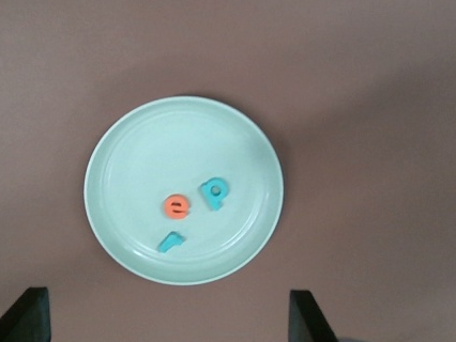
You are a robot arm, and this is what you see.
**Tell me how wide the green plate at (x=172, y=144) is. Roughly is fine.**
20 cm

